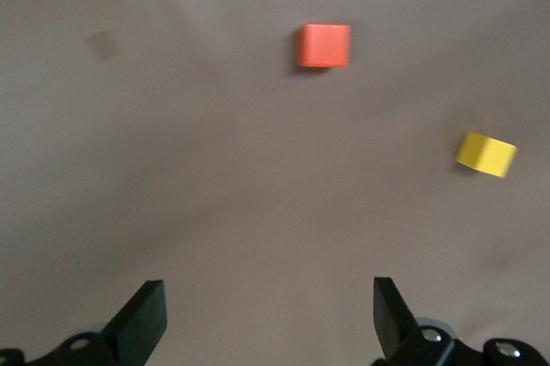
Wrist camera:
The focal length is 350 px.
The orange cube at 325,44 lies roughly 32 cm from the fingertips.
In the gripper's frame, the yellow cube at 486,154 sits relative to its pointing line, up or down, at 3 cm up.
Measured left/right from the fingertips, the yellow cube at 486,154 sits 28 cm right.
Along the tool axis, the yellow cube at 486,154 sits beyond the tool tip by 34 cm.
